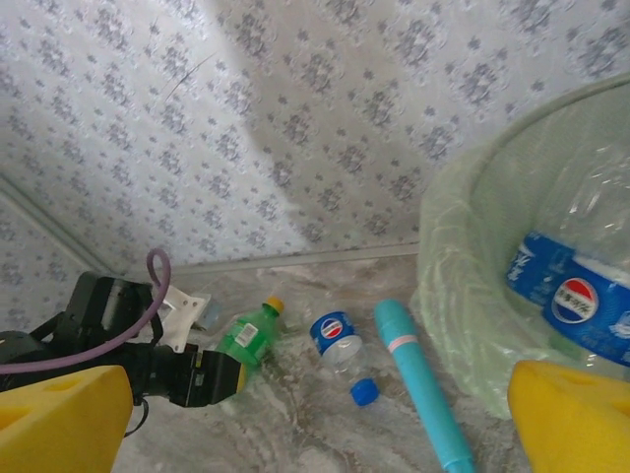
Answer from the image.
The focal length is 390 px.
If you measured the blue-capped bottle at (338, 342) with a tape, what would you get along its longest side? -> roughly 11.6 cm
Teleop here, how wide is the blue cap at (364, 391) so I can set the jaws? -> roughly 3.1 cm
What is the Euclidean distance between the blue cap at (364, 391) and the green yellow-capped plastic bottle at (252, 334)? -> roughly 17.7 cm
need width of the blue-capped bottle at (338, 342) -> roughly 4.8 cm
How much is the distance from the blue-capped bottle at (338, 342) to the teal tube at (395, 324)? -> roughly 7.4 cm
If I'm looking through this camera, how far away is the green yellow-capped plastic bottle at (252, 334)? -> roughly 53.6 cm
